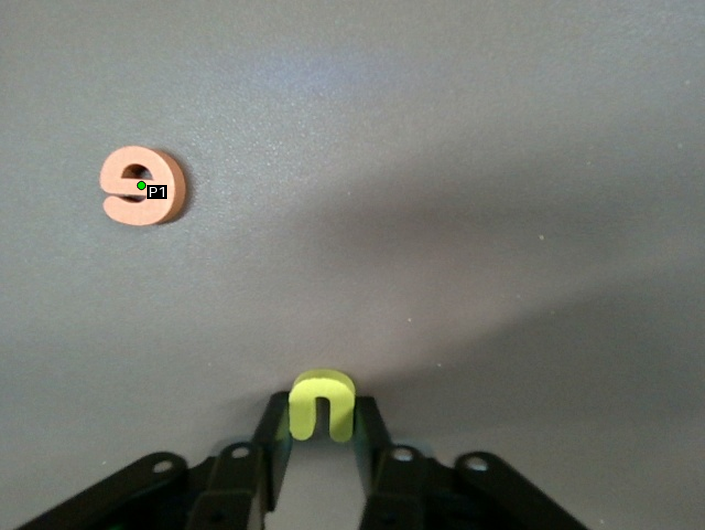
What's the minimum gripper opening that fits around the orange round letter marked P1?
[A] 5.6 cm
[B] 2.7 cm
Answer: B
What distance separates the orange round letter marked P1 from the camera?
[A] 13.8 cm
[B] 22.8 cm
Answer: A
